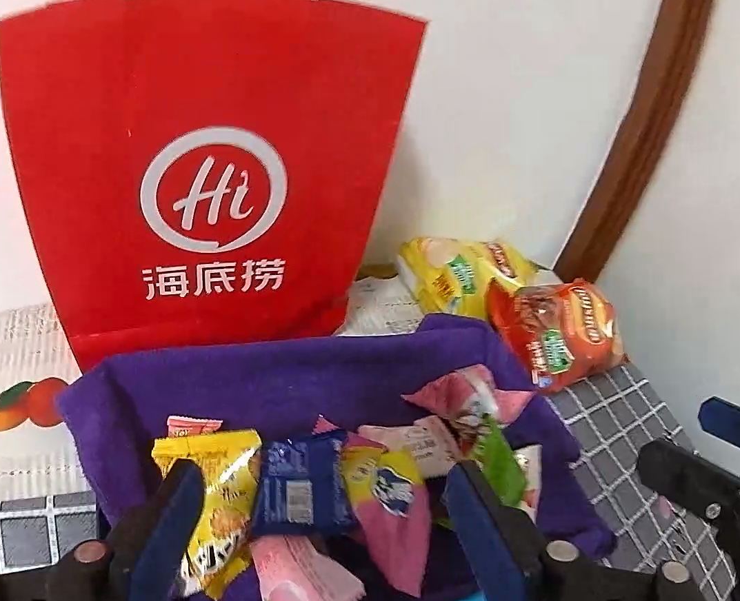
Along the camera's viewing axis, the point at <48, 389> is 10.2 inches out.
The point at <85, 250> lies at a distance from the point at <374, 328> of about 10.5 inches.
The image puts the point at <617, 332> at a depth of 17.0 inches.
